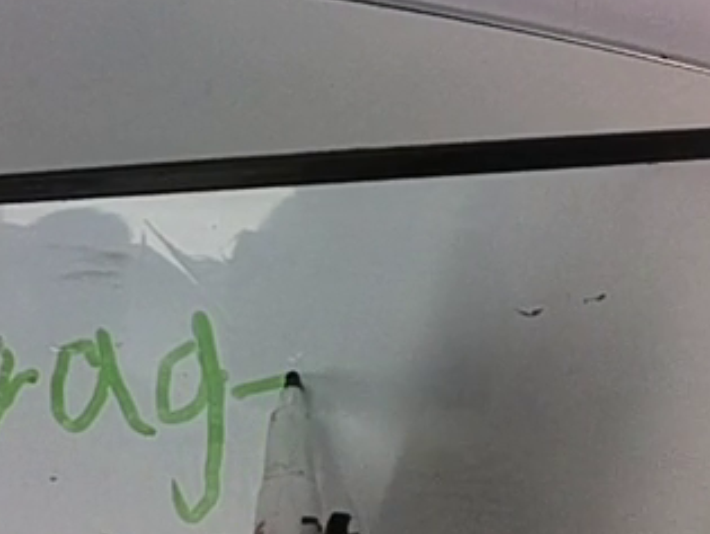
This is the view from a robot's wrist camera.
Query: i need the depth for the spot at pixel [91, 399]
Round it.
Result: ~15 cm.
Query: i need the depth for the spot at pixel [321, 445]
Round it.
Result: ~15 cm.
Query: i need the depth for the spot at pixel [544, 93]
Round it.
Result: ~47 cm.
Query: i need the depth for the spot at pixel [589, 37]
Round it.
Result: ~54 cm.
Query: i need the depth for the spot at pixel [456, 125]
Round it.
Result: ~45 cm.
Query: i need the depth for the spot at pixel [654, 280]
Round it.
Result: ~14 cm.
